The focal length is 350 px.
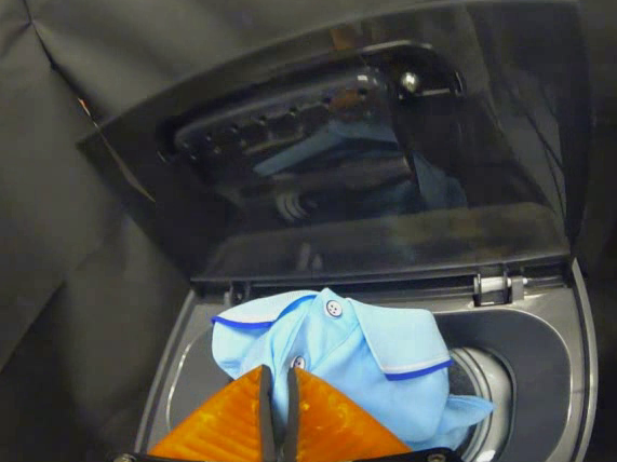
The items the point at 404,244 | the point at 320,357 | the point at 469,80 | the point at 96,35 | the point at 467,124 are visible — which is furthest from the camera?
the point at 96,35

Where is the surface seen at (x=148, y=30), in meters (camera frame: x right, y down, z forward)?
(-0.303, -0.446, 0.529)

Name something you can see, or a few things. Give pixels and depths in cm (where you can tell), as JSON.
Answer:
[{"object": "washing machine", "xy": [563, 383]}, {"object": "shiny drum", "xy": [486, 383]}, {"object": "lid", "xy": [341, 146], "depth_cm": 22.1}, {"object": "light blue shirt", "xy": [358, 356], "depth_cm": 14.6}]

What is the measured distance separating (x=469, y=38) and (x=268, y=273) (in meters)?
0.279

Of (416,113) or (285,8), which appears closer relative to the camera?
(416,113)

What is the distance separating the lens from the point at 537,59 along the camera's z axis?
0.145m

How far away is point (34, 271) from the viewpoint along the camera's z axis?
19.25 inches

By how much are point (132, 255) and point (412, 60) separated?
25.99 inches

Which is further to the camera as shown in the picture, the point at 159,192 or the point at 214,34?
the point at 214,34

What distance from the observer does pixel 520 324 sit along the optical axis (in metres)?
0.216

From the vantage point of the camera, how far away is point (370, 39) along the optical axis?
15.9cm

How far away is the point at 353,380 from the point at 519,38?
0.214m

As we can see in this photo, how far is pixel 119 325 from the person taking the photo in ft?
2.014

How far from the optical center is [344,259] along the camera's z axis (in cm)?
30.2

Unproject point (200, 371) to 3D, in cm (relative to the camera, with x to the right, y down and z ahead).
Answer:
(-10.2, 15.7, 30.7)

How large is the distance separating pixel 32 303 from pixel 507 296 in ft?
2.267

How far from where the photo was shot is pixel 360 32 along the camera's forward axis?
15.6cm

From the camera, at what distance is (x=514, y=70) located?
155mm
